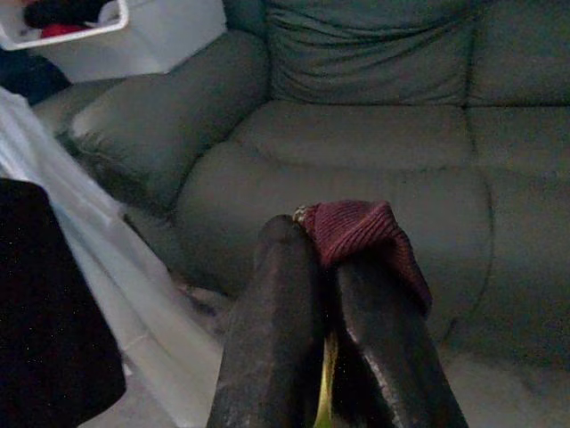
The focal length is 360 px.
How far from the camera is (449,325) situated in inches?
24.69

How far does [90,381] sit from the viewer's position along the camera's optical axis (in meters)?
0.43

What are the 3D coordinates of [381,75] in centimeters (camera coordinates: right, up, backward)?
(21.4, 31.9, -82.9)

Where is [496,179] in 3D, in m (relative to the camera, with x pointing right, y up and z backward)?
(0.340, 0.057, -0.589)

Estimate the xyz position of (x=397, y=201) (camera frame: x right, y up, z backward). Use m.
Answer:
(0.173, 0.021, -0.574)

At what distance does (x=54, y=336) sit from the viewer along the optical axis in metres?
0.38

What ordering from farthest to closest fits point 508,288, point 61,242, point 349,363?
1. point 508,288
2. point 61,242
3. point 349,363

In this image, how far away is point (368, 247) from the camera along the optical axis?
0.07 metres

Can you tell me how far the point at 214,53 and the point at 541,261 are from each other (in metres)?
0.75

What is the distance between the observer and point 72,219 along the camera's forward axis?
353mm

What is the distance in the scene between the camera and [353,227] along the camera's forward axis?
67mm

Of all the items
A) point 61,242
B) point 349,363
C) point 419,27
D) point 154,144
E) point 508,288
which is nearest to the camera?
point 349,363

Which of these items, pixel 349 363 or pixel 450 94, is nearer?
pixel 349 363

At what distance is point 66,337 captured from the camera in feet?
1.27

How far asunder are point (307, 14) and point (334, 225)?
34.82 inches

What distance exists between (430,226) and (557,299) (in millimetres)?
190

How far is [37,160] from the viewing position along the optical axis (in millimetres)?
426

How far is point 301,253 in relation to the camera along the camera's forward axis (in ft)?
0.23

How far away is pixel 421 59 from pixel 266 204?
51.6 cm

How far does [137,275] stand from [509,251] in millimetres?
490

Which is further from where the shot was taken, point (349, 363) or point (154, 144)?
point (154, 144)

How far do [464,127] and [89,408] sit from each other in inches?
31.63

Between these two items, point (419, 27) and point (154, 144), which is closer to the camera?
point (154, 144)
